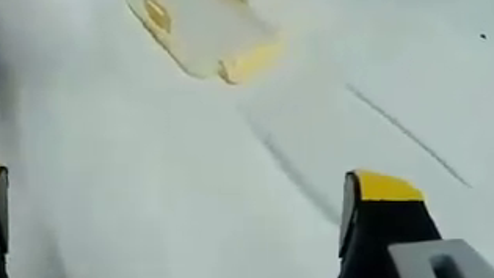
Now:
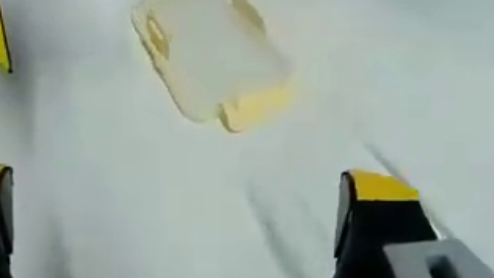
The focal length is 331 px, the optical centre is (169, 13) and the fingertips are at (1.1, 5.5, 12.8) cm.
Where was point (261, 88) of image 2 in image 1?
[254, 49]
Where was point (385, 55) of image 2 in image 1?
[357, 19]
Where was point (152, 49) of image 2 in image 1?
[152, 25]
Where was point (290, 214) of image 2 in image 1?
[292, 141]
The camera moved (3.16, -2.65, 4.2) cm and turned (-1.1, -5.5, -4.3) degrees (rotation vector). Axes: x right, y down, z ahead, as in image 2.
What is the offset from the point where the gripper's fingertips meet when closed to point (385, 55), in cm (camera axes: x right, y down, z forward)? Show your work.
Match in image 1: (357, 19)
Lens distortion: too large to triangulate
Estimated depth ≈ 29.1 cm
Right of the camera ≈ 22.5 cm
Down from the camera ≈ 4.4 cm
From the fingertips = (right, down, depth) - fingertips = (22.5, 4.4, 29.1) - (1.1, 5.5, 12.8) = (21.4, -1.1, 16.3) cm
If I closed now, would that point be between the fingertips? no
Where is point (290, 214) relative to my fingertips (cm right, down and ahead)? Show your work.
Match in image 1: (292, 141)
Lens distortion: too large to triangulate
Estimated depth ≈ 17.1 cm
Right of the camera ≈ 7.6 cm
Down from the camera ≈ 12.7 cm
From the fingertips = (right, down, depth) - fingertips = (7.6, 12.7, 17.1) - (1.1, 5.5, 12.8) = (6.5, 7.2, 4.3) cm
If I closed now, would that point be between the fingertips? no
